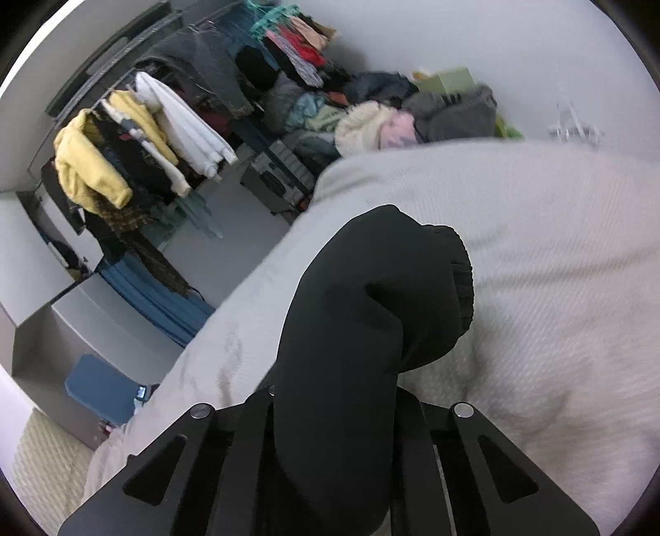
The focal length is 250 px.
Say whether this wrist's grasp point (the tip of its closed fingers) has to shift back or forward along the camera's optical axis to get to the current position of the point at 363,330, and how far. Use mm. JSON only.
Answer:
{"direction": "back", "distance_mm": 55}

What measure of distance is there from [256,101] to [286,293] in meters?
1.491

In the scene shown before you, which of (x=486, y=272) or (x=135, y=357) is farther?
(x=135, y=357)

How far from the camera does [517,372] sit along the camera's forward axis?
134mm

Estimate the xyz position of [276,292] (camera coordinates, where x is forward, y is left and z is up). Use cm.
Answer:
(48.7, 9.7, -3.3)

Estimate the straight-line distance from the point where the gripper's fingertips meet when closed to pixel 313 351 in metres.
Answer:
0.059

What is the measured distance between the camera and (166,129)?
91.2 centimetres

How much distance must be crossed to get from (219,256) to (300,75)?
4.958ft

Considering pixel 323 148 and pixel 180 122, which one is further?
pixel 323 148

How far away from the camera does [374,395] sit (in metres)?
0.066

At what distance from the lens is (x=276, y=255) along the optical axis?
650mm

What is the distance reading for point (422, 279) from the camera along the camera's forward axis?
78 mm

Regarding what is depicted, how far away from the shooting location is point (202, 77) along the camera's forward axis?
82.6cm

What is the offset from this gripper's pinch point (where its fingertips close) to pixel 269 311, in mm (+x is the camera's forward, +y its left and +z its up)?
(321, 106, -29)

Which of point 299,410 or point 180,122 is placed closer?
point 299,410

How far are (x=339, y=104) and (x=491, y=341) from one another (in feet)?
5.332

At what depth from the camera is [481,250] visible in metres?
0.230

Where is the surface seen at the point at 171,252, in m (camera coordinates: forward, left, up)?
(1.781, 1.266, 0.188)

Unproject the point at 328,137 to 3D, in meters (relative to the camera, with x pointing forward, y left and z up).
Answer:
(1.421, -0.012, 0.865)

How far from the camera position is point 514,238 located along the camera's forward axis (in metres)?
0.207

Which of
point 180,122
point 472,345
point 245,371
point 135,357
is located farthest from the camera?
point 135,357

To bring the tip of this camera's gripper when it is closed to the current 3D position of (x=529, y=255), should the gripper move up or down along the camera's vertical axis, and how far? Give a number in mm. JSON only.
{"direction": "up", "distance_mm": 56}

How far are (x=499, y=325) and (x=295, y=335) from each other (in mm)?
176

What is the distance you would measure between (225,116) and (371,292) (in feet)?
4.504

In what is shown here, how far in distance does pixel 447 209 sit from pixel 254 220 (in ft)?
6.326

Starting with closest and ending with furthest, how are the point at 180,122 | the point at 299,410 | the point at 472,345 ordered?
the point at 299,410
the point at 472,345
the point at 180,122

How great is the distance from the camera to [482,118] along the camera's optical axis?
729 millimetres
